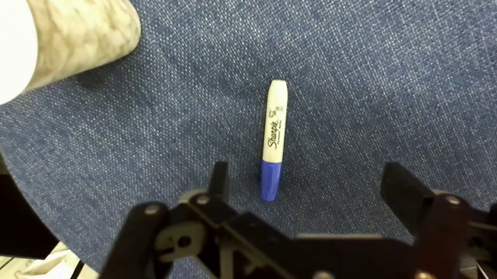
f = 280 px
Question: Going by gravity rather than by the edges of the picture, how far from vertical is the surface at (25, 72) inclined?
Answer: Roughly 83°

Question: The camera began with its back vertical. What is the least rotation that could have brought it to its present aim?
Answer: Roughly 68°

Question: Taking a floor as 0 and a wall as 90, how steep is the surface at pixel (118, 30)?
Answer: Roughly 86°

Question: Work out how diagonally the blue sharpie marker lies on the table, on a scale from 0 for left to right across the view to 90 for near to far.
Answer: Roughly 88°

